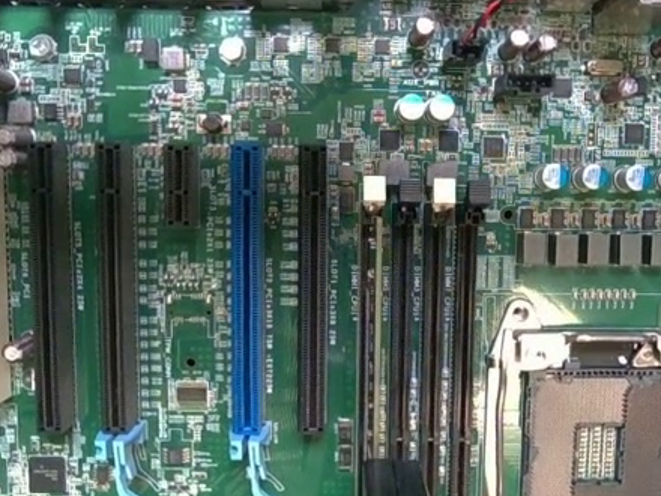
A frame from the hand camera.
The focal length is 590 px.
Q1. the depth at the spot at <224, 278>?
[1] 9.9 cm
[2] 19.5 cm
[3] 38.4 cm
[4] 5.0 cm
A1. 2

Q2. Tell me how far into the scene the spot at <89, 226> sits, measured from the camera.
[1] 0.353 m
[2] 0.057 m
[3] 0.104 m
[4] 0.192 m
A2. 4

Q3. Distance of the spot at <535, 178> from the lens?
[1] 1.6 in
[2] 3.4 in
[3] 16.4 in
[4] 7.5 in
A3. 4

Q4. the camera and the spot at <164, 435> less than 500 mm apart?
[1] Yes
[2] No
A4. 1

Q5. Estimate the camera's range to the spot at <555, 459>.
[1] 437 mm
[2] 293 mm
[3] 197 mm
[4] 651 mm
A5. 3

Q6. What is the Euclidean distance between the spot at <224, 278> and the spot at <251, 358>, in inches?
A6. 1.1 in

